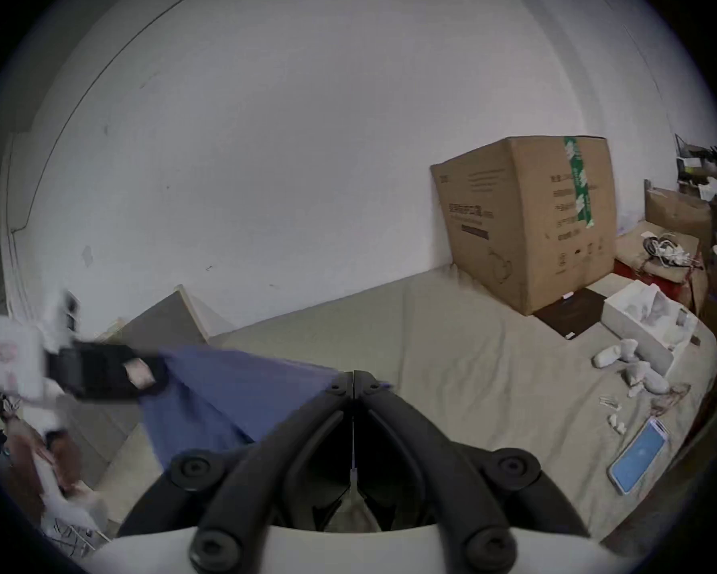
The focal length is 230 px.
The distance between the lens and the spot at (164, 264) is 42.4 inches.
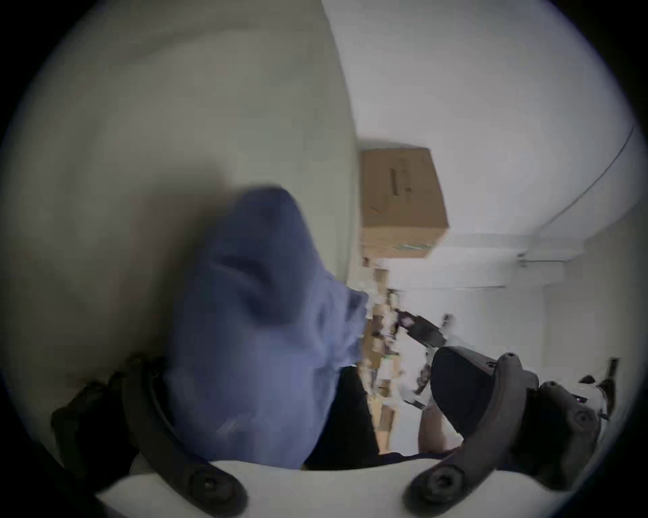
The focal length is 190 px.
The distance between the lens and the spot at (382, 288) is 80.0 inches.
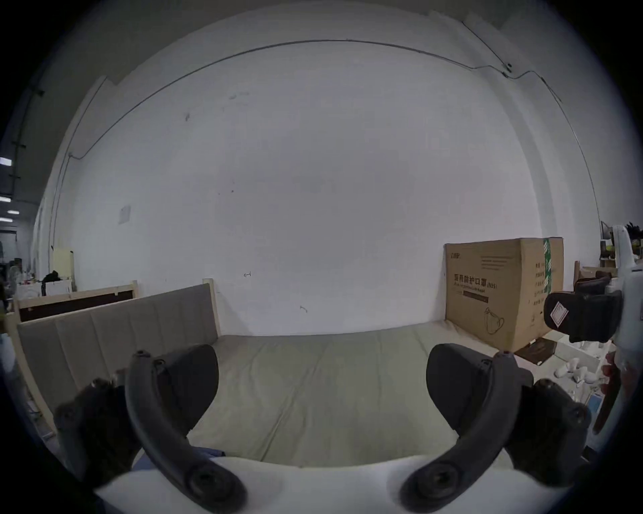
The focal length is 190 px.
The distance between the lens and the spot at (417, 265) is 43.1 inches.
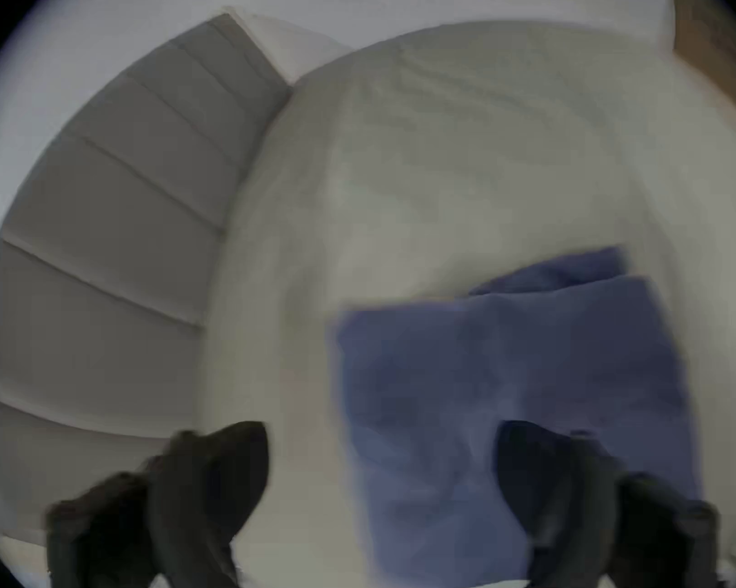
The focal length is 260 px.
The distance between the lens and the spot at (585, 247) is 6.1 inches.
